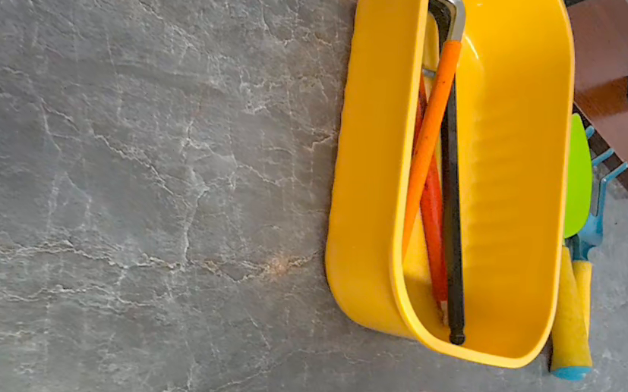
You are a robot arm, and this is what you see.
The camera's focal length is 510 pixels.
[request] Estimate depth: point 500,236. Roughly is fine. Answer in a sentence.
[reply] That's 396 mm.
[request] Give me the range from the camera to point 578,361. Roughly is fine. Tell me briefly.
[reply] About 456 mm from the camera.
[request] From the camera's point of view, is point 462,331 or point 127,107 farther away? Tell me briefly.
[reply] Point 462,331, I'd say.
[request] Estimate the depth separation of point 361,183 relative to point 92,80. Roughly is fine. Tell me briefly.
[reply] 67 mm, approximately.
